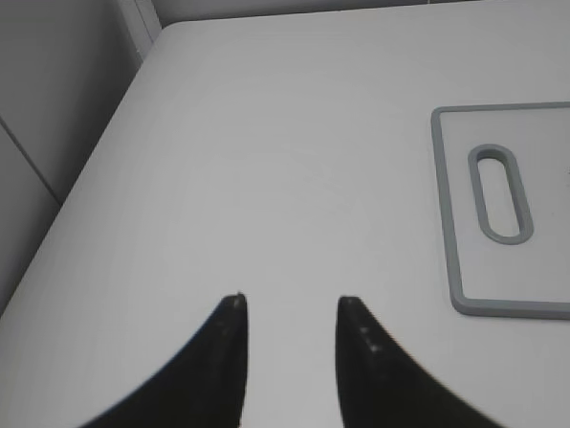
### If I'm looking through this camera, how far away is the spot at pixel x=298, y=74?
Looking through the camera, the spot at pixel x=298, y=74 is about 0.56 m away.

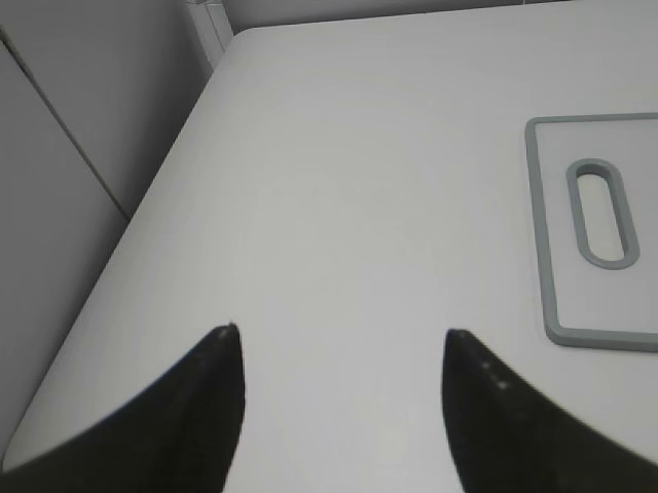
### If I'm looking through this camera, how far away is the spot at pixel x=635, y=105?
Looking through the camera, the spot at pixel x=635, y=105 is about 0.46 m away.

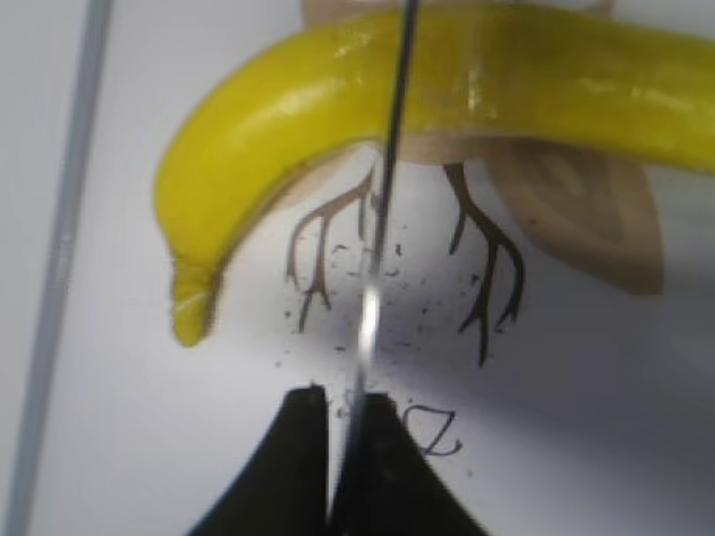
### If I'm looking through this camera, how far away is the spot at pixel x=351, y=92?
Looking through the camera, the spot at pixel x=351, y=92 is about 0.19 m away.

